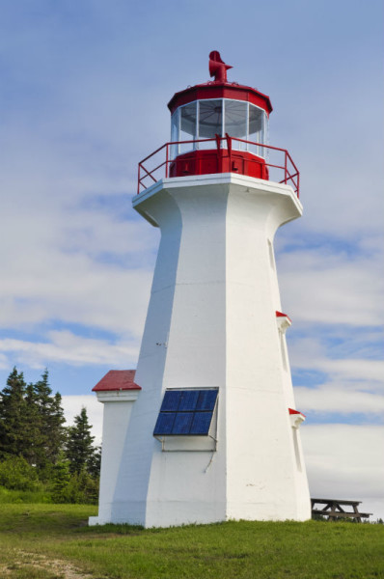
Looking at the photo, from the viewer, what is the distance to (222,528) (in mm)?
19000

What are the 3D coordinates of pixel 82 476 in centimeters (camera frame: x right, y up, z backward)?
(-552, -942, -3856)

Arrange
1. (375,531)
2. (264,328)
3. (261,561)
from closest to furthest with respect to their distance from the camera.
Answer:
(261,561)
(375,531)
(264,328)

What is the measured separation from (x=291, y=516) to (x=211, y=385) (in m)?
4.18

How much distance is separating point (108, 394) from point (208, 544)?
24.6ft

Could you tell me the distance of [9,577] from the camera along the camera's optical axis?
1346 cm

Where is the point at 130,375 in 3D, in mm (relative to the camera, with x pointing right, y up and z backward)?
(-1890, -2663, -23578)

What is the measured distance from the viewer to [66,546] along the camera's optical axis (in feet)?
55.4

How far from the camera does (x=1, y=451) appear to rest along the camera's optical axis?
46.1 m

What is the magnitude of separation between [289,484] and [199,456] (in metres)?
2.66

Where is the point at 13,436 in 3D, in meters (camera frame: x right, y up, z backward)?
(-10.85, -8.97, -46.59)

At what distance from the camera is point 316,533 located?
60.1 ft

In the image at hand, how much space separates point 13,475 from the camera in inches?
1335

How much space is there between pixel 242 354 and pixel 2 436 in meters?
29.2

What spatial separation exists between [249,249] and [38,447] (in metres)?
29.8

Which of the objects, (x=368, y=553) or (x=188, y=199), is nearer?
(x=368, y=553)

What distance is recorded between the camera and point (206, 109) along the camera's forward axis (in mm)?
24234

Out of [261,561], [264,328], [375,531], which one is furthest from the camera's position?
[264,328]

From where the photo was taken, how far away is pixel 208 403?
21047 millimetres

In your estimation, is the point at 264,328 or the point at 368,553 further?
the point at 264,328

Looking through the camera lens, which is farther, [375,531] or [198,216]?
[198,216]

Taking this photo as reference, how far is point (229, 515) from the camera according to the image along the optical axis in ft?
66.1

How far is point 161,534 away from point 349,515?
23.8ft
